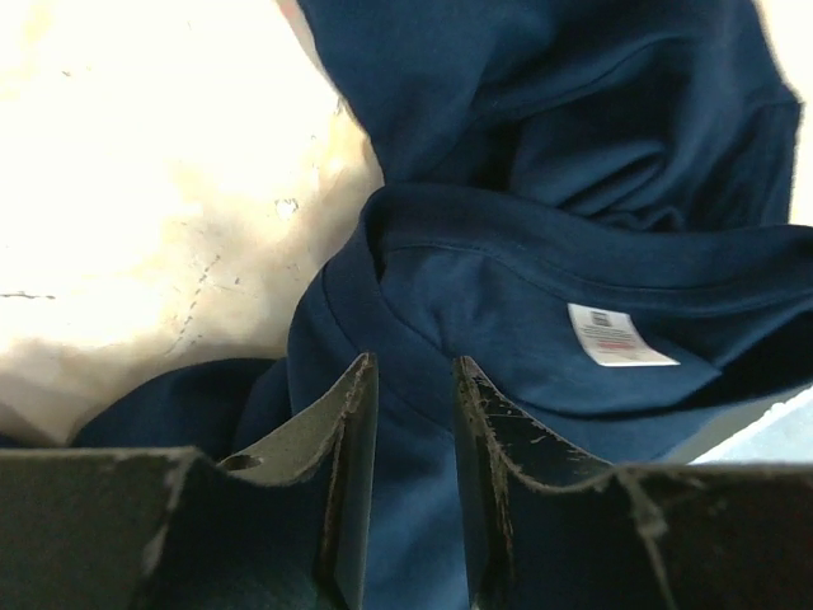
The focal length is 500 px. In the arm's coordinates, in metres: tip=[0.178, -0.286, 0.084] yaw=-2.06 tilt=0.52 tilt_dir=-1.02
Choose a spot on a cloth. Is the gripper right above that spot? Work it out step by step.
Cloth: pixel (588, 153)
Where the gripper would land: (398, 336)
Gap right in the image: about 0.072 m
Gap up in the image: about 0.056 m
Image right, in the arm's axes = (cos(yaw), sin(yaw)) = (cos(-2.06), sin(-2.06)) = (-0.470, -0.883)
Image up, in the arm's axes = (-sin(yaw), cos(yaw)) = (0.883, -0.470)
Move = gap right * image right + gap up * image up = 0.072 * (-0.470, -0.883) + 0.056 * (0.883, -0.470) = (0.016, -0.090) m
Target = tip + move = (0.178, -0.286) + (0.016, -0.090) = (0.194, -0.376) m
Length of the move = sqrt(0.016^2 + (-0.090)^2) = 0.091 m
Lined up (within 0.02 m)? 0.091 >= 0.02, so no
